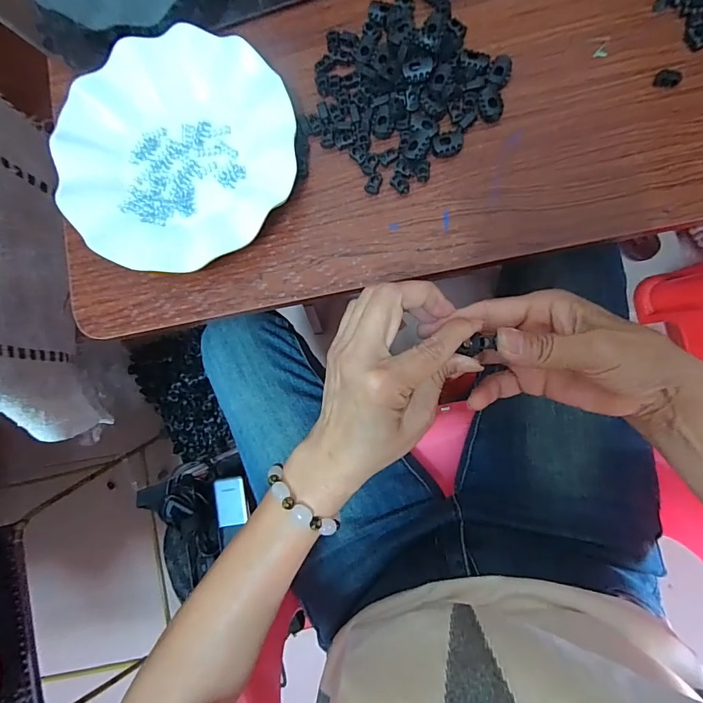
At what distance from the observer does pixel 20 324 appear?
0.41 meters

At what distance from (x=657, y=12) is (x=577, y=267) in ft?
0.64

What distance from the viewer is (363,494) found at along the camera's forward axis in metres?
0.42

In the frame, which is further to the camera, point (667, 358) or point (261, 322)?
point (261, 322)

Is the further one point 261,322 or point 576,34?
point 261,322

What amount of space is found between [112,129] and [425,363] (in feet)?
1.02

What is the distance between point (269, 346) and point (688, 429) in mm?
371

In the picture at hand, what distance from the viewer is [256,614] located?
10.75 inches

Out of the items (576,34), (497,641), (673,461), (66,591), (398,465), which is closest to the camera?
(497,641)

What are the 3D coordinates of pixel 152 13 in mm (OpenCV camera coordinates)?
(-152, -259, 315)

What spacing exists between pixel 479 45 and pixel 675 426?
301 millimetres

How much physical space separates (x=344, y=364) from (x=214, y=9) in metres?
0.29

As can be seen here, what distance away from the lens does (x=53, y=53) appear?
323 mm

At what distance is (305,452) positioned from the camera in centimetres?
27.3

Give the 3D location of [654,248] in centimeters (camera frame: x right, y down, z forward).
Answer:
(55.4, -18.9, 75.2)

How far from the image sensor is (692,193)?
0.924ft

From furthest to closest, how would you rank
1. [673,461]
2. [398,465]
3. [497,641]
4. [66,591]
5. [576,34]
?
[66,591], [398,465], [576,34], [673,461], [497,641]

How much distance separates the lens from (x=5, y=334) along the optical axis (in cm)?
39.0

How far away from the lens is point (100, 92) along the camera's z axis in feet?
1.06

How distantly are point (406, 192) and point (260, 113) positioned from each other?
0.411ft

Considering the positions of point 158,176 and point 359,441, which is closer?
point 359,441

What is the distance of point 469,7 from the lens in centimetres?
30.9

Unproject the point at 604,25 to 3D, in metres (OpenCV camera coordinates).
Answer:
(0.184, -0.237, 0.299)
